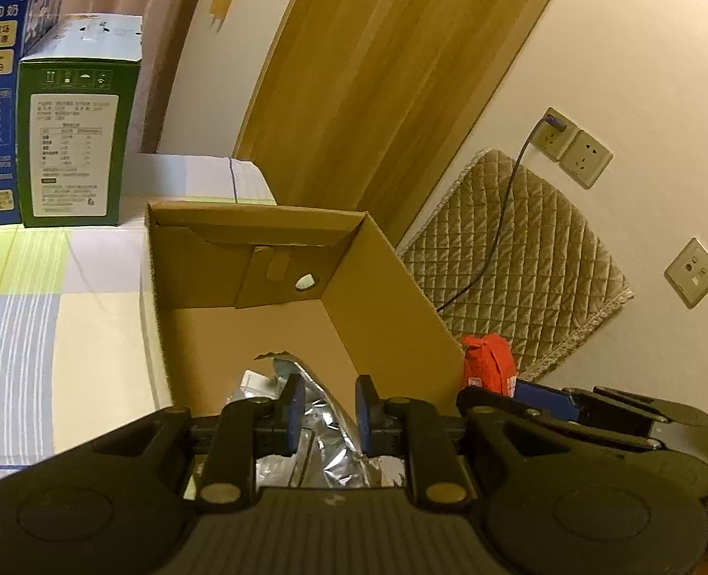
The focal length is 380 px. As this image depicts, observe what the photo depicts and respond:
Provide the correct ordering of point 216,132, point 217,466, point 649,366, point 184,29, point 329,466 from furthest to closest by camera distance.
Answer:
point 184,29
point 216,132
point 649,366
point 329,466
point 217,466

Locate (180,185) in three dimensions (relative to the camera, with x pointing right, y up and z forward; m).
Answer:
(-0.246, 0.146, 0.495)

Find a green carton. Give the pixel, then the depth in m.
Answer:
[74,135], 0.286 m

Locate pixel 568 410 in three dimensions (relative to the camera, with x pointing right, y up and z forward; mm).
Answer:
(123, -69, 187)

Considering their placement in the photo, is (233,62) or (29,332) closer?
(29,332)

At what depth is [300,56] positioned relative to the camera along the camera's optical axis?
1.684ft

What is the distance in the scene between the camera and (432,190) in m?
0.916

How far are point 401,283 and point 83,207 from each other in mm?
357

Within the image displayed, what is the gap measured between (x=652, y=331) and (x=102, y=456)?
75.2 centimetres

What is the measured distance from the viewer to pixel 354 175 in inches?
30.23

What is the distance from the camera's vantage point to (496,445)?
0.245ft

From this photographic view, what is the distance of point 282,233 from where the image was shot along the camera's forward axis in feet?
1.116

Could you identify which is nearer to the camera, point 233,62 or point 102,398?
point 102,398

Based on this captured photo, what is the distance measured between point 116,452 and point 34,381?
10.91 inches

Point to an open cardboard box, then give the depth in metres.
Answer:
[388,290], 0.360 metres

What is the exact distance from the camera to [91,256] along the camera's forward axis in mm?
347

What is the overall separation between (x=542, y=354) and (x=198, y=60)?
1.065 m

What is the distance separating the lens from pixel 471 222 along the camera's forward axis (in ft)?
2.497

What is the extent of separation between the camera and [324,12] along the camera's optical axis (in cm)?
46.9
